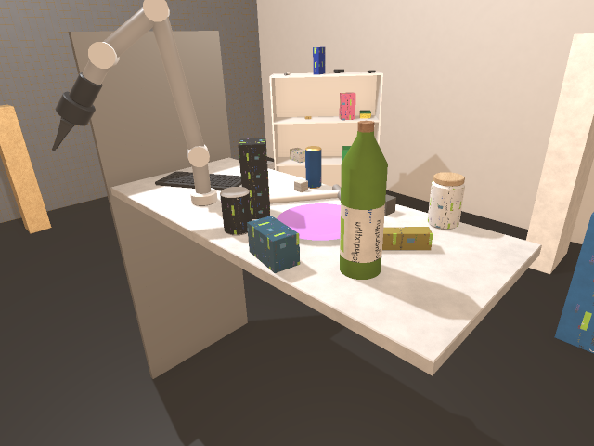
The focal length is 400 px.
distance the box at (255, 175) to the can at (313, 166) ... 1.0 feet
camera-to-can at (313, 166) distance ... 4.3 feet
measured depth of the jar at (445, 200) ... 3.2 feet
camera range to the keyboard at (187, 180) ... 4.6 feet
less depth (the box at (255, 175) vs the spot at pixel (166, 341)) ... the box at (255, 175)
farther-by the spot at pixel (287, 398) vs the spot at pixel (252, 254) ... 2.4 feet
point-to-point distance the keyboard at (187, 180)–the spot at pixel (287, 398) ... 3.2 feet
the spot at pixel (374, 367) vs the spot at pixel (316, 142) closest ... the spot at pixel (374, 367)
